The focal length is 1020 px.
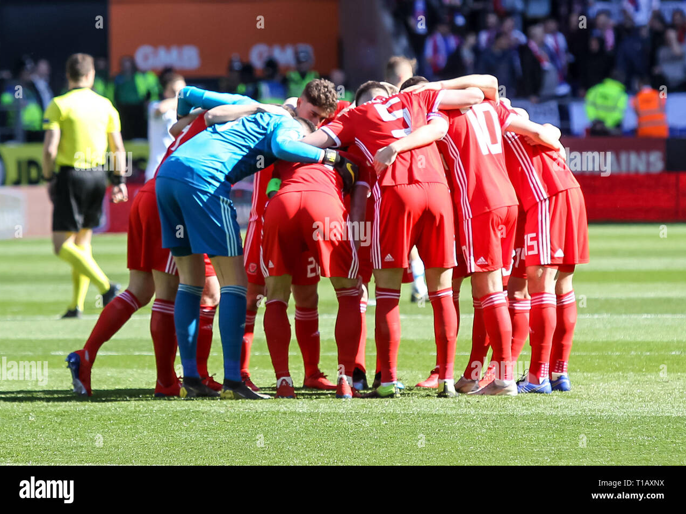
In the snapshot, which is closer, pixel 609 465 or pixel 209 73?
pixel 609 465

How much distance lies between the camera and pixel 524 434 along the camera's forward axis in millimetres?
4853

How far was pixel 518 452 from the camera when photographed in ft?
14.9

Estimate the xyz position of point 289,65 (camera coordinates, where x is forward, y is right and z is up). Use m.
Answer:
(25.15, -1.31, 4.73)

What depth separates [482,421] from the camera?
16.8 feet

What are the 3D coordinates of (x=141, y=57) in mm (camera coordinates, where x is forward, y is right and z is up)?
(25540, -5036, 5003)

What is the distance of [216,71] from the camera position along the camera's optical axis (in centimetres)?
2528

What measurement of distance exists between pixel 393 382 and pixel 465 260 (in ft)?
2.76

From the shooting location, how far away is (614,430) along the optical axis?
492 centimetres

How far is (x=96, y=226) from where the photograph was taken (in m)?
10.4

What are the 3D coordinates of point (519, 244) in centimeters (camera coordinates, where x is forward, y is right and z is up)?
(635, 110, 8)

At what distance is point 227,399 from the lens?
5.86 metres

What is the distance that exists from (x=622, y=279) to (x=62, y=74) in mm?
16208

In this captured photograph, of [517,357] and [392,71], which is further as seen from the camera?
[392,71]

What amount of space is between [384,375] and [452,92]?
5.54ft

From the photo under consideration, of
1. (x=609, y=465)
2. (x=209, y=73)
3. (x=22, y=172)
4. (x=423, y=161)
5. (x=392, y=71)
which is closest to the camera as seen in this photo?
(x=609, y=465)

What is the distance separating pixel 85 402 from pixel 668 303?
6635 millimetres

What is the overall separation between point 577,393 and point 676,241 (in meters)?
12.0

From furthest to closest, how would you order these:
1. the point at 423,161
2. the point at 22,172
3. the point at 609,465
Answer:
the point at 22,172, the point at 423,161, the point at 609,465

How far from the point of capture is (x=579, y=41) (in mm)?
22882

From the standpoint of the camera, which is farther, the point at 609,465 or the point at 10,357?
the point at 10,357

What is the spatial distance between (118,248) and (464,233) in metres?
12.5

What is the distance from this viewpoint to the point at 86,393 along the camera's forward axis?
6119mm
